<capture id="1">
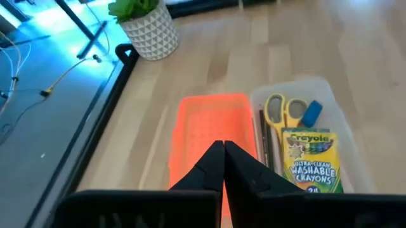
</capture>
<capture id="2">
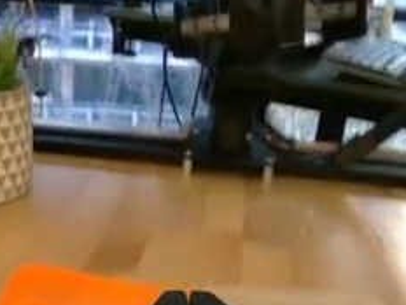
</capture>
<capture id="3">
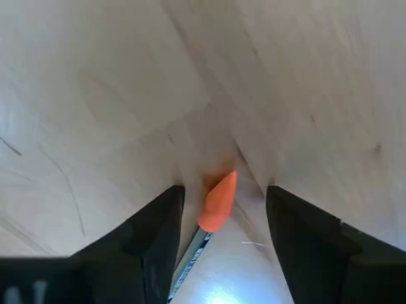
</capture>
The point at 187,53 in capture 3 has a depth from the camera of 0.080 meters.
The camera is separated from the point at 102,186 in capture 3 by 0.107 meters.
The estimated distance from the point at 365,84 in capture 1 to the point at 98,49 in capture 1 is 3.003 meters.
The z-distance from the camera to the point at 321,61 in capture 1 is 0.419 meters.
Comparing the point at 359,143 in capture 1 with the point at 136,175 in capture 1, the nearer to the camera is the point at 359,143 in capture 1.
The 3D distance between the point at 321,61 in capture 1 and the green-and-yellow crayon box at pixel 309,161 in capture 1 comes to 0.243 meters.
